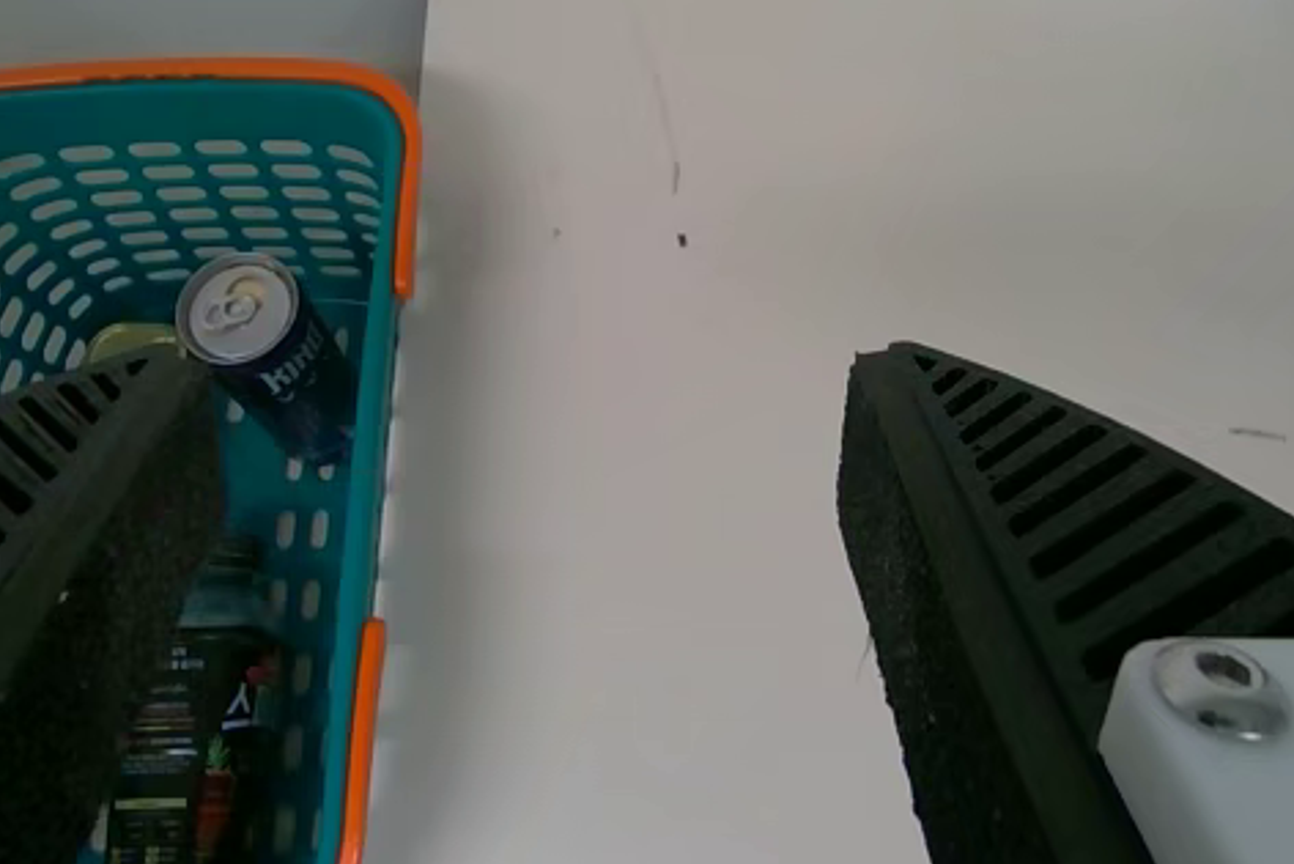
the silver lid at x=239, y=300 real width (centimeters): 5
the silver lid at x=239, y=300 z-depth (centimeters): 47
